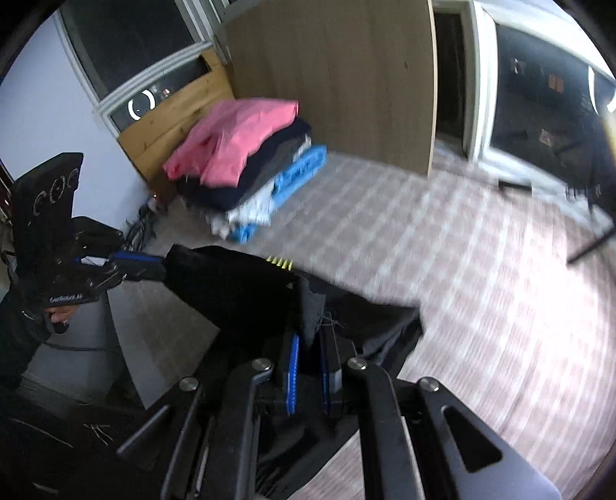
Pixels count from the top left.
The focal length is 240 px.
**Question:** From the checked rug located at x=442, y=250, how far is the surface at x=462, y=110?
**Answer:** Approximately 31.1 cm

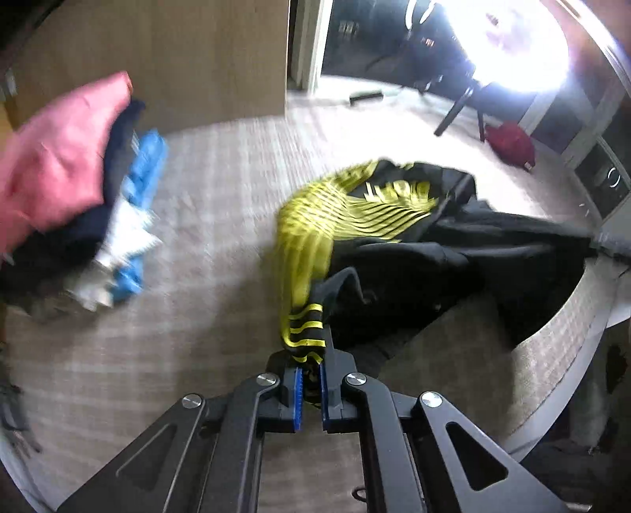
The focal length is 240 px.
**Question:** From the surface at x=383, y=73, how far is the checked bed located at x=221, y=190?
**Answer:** Approximately 45.5 cm

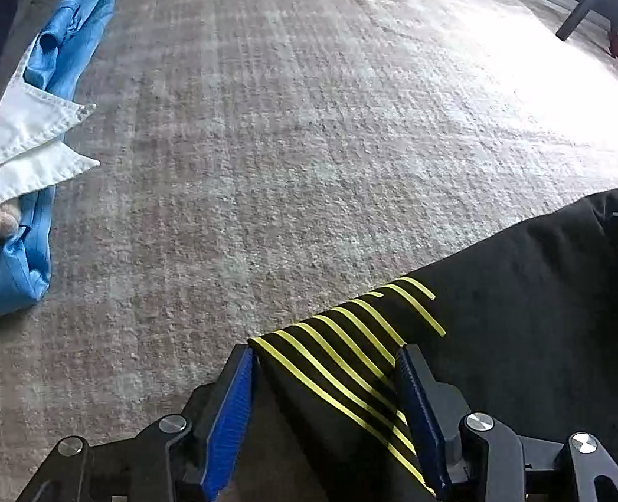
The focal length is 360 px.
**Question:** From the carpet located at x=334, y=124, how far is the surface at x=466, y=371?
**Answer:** Approximately 15.0 cm

